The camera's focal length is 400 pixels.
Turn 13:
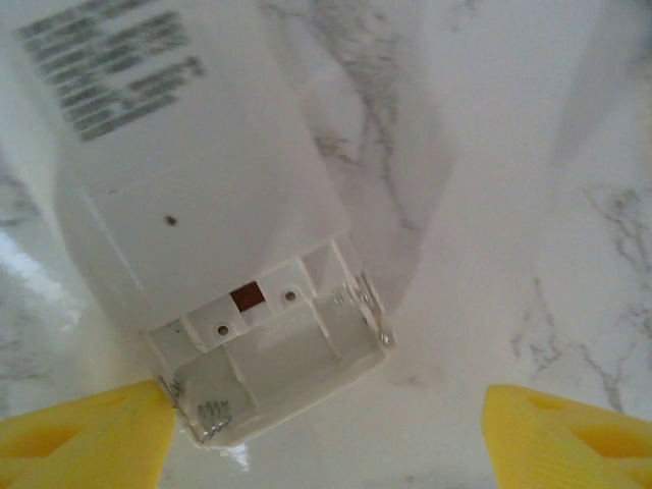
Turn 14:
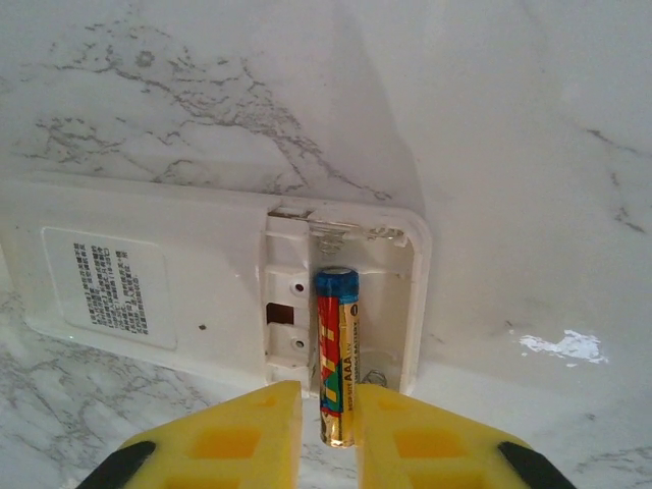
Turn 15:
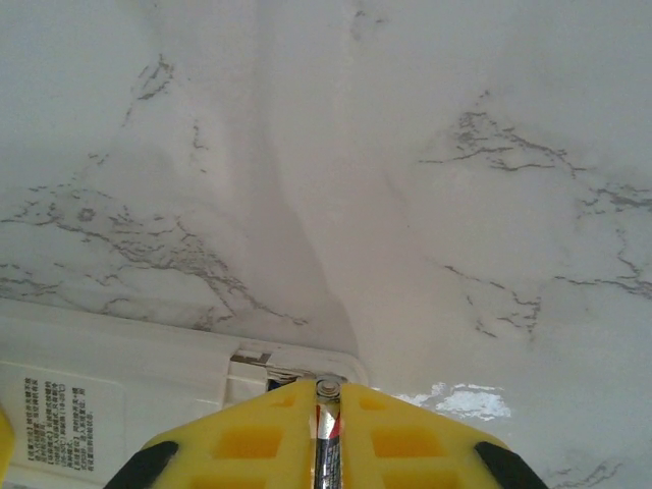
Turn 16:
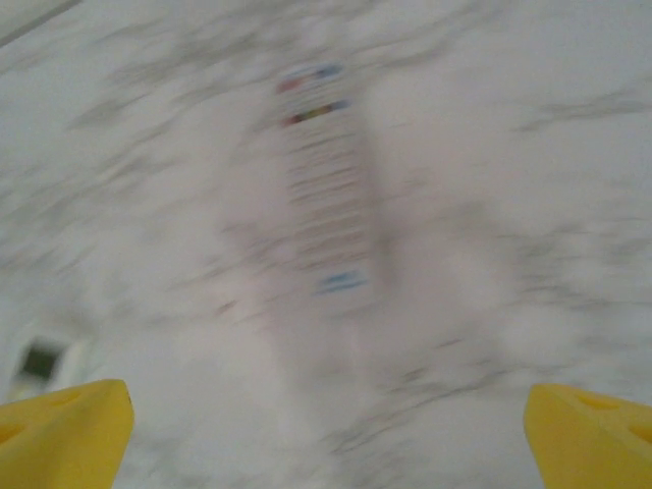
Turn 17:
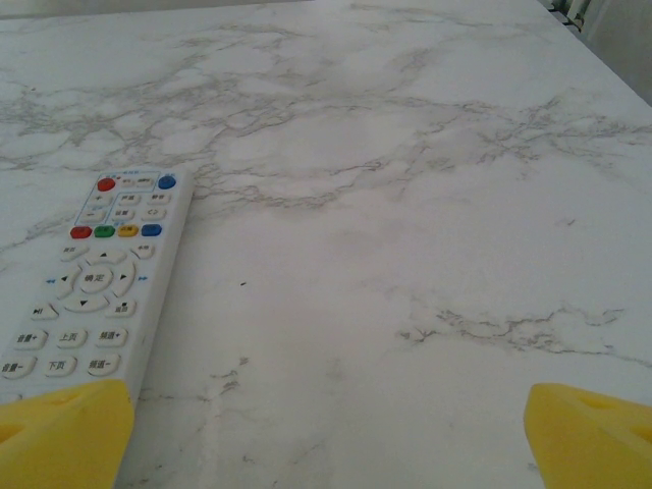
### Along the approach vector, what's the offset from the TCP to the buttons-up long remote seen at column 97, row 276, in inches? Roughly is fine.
3 inches

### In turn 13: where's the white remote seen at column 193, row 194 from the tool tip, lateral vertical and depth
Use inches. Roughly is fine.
left by 1 inch, up by 2 inches and forward by 0 inches

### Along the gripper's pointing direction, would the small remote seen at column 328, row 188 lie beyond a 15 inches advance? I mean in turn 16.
no

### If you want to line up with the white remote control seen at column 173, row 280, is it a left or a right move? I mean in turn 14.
left

